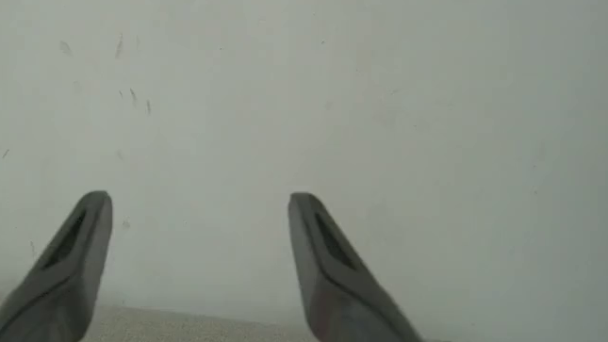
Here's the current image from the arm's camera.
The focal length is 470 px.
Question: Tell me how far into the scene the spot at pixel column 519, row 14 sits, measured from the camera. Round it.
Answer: Approximately 51 cm.

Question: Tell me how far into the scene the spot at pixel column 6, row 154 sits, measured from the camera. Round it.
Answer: Approximately 51 cm.

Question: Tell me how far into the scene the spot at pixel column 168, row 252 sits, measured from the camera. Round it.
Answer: Approximately 57 cm.

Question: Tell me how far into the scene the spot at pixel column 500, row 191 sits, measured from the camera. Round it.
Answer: Approximately 58 cm.

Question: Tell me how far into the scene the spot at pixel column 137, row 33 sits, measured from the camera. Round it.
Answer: Approximately 48 cm.

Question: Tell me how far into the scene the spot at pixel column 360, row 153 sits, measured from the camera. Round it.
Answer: Approximately 55 cm.

